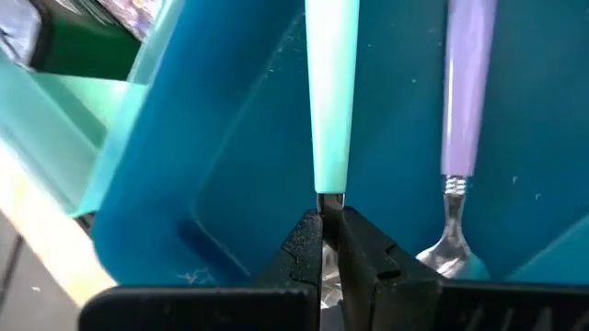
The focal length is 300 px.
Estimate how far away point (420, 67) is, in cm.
14.3
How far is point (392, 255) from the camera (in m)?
0.070
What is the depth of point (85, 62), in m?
0.143
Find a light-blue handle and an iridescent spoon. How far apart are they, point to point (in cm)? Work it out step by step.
Light-blue handle: pixel (332, 14), depth ≈ 9.1 cm
Iridescent spoon: pixel (448, 256), depth ≈ 14.1 cm
Gap in the image plane ≈ 10.9 cm
Depth gap = 14.1 - 9.1 = 5.0 cm
Distance = sqrt(gap in the image plane^2 + depth gap^2) = sqrt(10.9^2 + 5.0^2) = 12.0 cm
